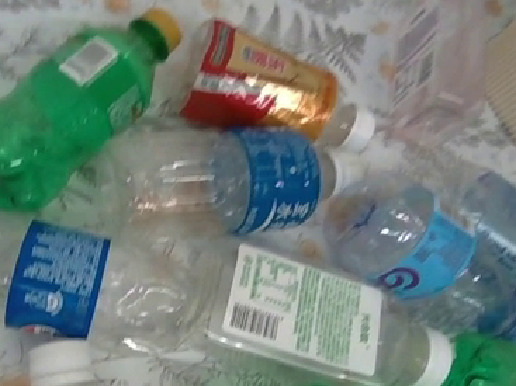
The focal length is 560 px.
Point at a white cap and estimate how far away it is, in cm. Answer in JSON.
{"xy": [62, 362], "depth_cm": 26.2}
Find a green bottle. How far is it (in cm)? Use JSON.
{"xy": [28, 139], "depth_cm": 28.5}
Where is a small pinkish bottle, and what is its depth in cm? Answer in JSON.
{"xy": [440, 51], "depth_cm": 38.7}
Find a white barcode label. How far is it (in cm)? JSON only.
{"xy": [96, 55], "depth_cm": 30.6}
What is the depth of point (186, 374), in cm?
32.2
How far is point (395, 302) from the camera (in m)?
0.329
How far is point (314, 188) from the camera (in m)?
0.322
